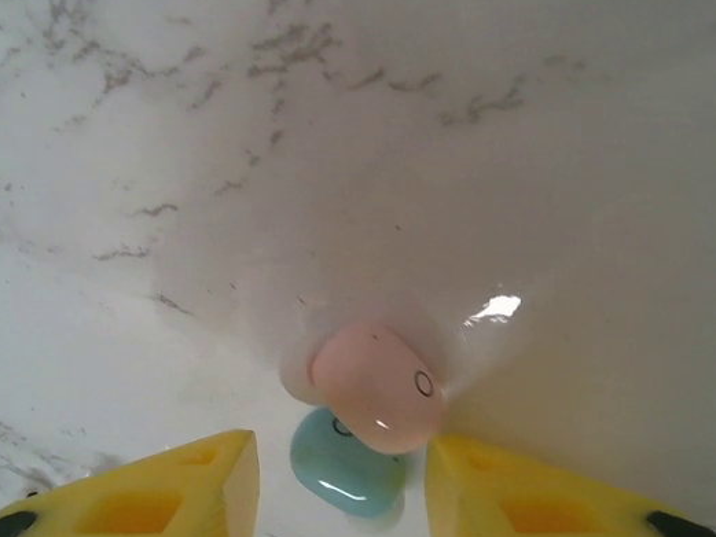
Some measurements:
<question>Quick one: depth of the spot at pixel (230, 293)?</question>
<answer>9.9 cm</answer>
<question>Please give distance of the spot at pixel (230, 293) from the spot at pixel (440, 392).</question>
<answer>4.2 cm</answer>
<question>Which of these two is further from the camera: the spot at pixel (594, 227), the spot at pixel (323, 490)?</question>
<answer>the spot at pixel (323, 490)</answer>
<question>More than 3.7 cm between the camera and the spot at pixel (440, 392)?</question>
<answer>yes</answer>
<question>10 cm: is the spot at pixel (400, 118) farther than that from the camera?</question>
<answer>no</answer>
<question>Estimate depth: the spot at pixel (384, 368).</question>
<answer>7.8 cm</answer>
